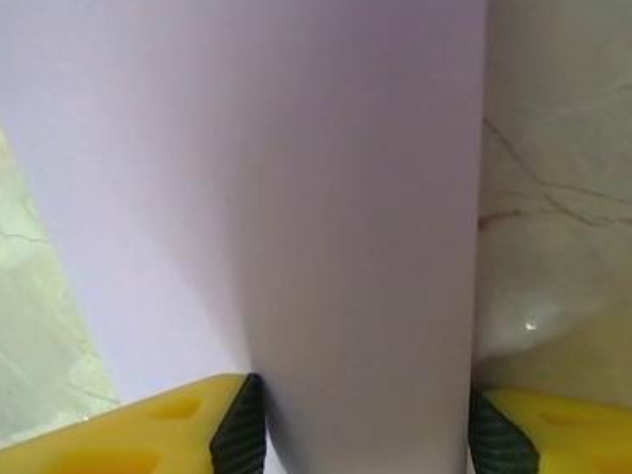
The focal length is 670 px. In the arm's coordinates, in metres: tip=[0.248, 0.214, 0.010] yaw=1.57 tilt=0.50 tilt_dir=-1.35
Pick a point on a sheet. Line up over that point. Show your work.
Sheet: at (223, 51)
Going straight down, the gripper lands at: (376, 406)
Offset right in the picture ≈ -0.019 m
Offset up in the picture ≈ 0.049 m
Picture right, in the arm's axes = (cos(yaw), sin(yaw)) = (cos(1.57), sin(1.57)) = (0.001, 1.000)
Picture up, in the arm's axes = (-sin(yaw), cos(yaw)) = (-1.000, 0.001)
Move = offset right × picture right + offset up × picture up = -0.019 × (0.001, 1.000) + 0.049 × (-1.000, 0.001) = (-0.049, -0.019) m
New position = tip + move = (0.248, 0.214) + (-0.049, -0.019) = (0.199, 0.195) m
Length of the move = √((-0.049)² + (-0.019)²) = 0.053 m
Lined up already (within 0.02 m)? 0.053 ≥ 0.02, so no
